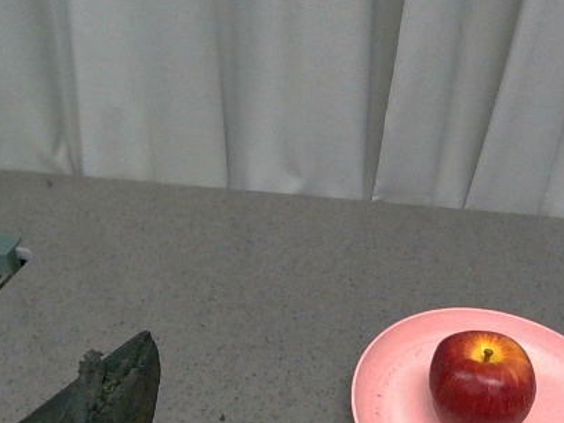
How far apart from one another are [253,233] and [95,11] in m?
0.323

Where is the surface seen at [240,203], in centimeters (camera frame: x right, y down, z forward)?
(-5.3, -1.0, 74.0)

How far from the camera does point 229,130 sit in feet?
2.451

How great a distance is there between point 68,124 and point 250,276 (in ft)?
1.222

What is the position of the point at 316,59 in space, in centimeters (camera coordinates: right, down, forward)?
(4.2, -18.1, 67.2)

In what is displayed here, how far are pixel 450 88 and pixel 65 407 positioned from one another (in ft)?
2.148

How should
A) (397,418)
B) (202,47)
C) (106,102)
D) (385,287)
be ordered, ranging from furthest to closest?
1. (106,102)
2. (202,47)
3. (385,287)
4. (397,418)

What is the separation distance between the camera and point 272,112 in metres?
0.720

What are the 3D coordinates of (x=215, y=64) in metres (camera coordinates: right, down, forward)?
(-0.080, -0.180, 0.700)

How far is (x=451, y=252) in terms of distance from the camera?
2.101ft

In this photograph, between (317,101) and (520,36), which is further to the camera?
(317,101)

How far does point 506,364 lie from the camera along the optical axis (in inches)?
14.61

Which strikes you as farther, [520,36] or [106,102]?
[106,102]

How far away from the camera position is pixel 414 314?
1.626ft

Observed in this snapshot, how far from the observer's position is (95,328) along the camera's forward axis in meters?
0.523

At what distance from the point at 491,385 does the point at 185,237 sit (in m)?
0.407

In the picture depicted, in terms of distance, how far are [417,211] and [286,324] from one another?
29.0 centimetres

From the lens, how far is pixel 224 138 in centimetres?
74.5

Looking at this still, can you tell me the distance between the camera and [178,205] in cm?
73.3

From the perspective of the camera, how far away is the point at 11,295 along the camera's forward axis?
1.864ft

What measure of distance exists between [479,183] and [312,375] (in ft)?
1.249

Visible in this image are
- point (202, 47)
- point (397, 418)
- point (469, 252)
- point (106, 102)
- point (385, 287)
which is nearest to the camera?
point (397, 418)
